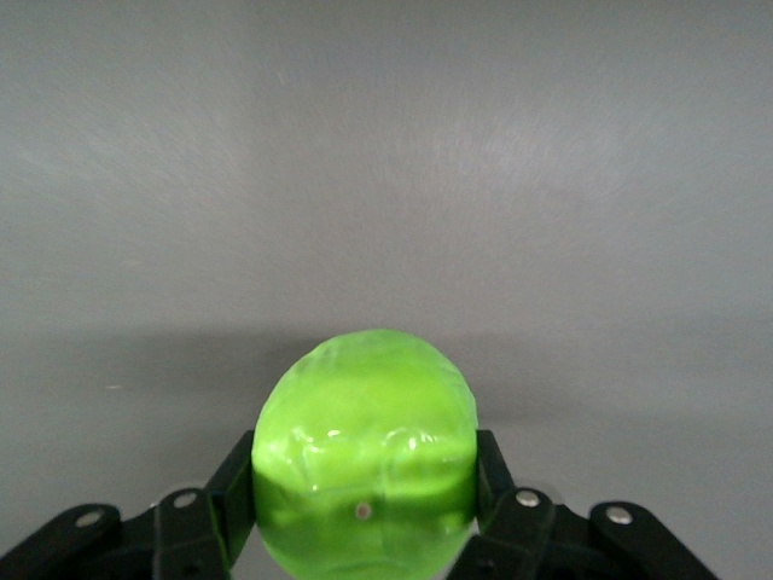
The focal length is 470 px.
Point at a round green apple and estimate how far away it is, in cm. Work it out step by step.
Position in the image: (364, 447)
Opposite edges: (253, 454), (475, 454)
Apparent span = 475 - 253 = 222 px
Real span ≈ 6.3 cm
Distance = focal length * real span / apparent span = 470 * 6.3 / 222 = 13.3 cm
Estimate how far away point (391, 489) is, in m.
0.122
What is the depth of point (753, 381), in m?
0.231
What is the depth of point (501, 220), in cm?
22.3
